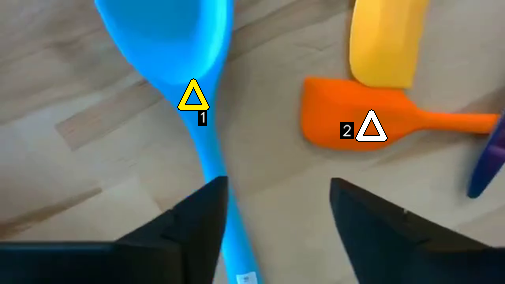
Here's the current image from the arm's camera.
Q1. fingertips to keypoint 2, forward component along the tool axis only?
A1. Approx. 4.2 centimetres.

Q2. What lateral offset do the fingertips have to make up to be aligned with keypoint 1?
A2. Left: 3.9 centimetres.

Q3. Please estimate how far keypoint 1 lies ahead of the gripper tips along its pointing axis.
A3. Approx. 2.6 centimetres.

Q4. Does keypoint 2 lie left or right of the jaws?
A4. Right.

